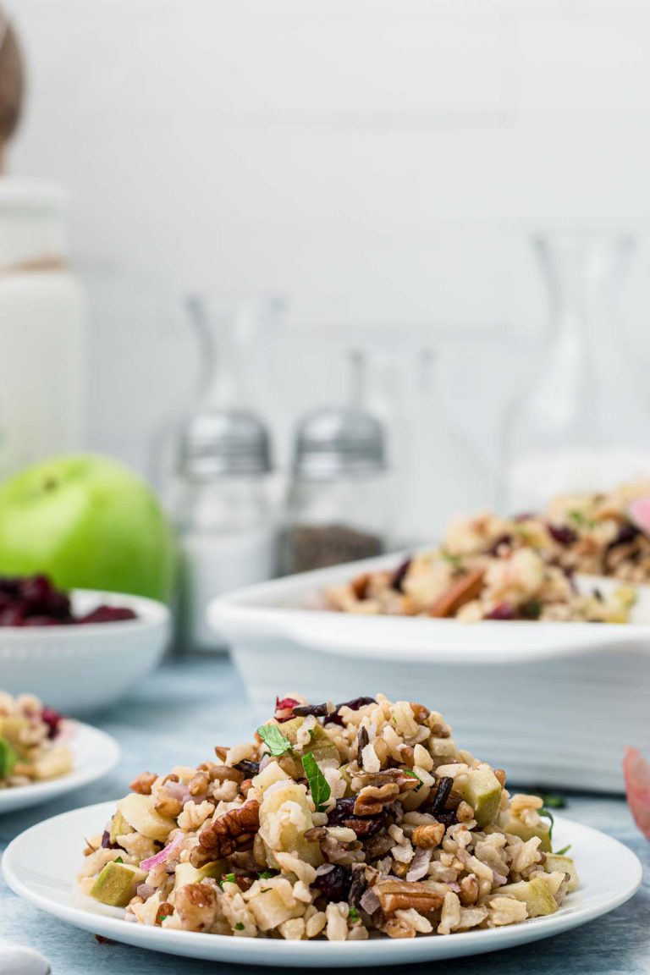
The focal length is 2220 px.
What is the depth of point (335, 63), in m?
1.24
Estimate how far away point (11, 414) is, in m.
1.10
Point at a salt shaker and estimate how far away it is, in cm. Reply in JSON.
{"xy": [221, 515], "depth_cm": 106.7}
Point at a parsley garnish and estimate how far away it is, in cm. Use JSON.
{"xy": [316, 782], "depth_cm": 58.1}
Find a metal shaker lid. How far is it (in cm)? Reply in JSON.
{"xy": [223, 444], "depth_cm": 104.6}
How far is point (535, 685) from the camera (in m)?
0.73
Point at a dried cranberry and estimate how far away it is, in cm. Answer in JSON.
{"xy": [107, 615], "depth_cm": 90.3}
